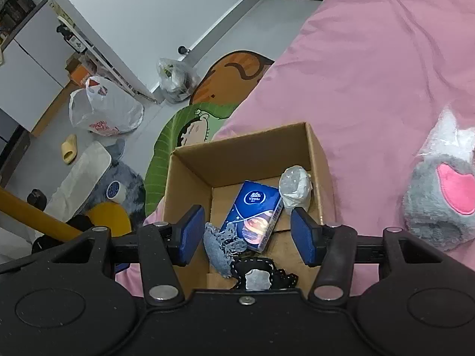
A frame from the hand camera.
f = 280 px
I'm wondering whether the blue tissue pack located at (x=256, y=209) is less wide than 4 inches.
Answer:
yes
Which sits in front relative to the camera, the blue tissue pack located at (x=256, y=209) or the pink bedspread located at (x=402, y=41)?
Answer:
blue tissue pack
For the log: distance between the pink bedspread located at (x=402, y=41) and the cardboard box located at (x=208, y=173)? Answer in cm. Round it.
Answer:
34
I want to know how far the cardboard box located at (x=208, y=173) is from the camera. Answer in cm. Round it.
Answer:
33
